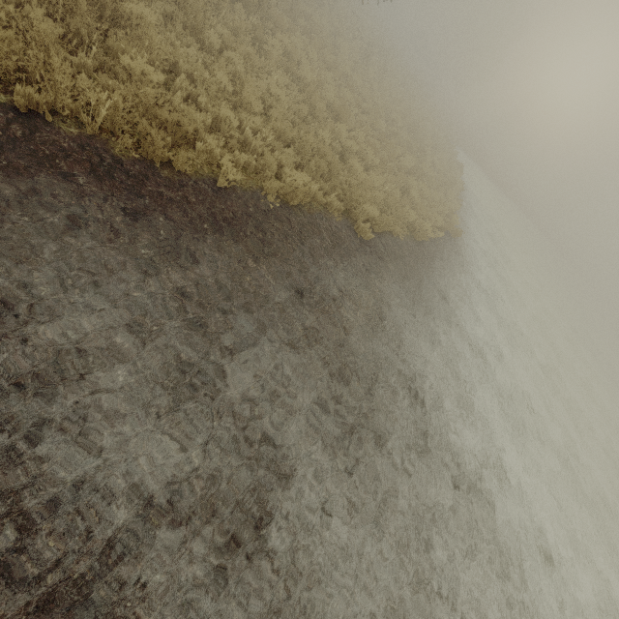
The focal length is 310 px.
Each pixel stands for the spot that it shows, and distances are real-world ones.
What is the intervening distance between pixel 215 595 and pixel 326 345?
12.1ft

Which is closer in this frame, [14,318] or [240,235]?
[14,318]

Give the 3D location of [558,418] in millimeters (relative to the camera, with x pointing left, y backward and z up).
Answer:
(-10467, -13008, -4573)

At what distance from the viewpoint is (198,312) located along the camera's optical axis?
441 centimetres

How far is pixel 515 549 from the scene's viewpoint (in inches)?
265

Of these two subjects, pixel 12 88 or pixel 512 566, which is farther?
pixel 512 566

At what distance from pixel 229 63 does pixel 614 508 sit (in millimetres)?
20422

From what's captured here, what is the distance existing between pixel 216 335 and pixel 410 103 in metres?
24.4

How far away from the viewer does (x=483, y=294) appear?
1403 centimetres

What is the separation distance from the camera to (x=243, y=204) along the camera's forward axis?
19.9 ft

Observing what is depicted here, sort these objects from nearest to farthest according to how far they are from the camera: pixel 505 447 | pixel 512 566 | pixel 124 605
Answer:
pixel 124 605
pixel 512 566
pixel 505 447

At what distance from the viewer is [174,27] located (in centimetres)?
696

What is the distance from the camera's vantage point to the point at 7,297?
3.13 meters

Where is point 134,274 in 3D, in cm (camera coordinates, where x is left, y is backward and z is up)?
(230, -407, 46)

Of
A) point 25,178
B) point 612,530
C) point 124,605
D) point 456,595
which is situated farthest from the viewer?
point 612,530

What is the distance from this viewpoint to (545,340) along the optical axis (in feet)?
59.4

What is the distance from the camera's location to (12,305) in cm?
313

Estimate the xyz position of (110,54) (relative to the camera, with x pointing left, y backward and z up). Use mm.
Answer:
(3397, -5289, 4355)

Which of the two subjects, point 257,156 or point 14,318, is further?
point 257,156

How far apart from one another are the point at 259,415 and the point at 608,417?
1003 inches

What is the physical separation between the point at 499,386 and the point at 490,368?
636 mm
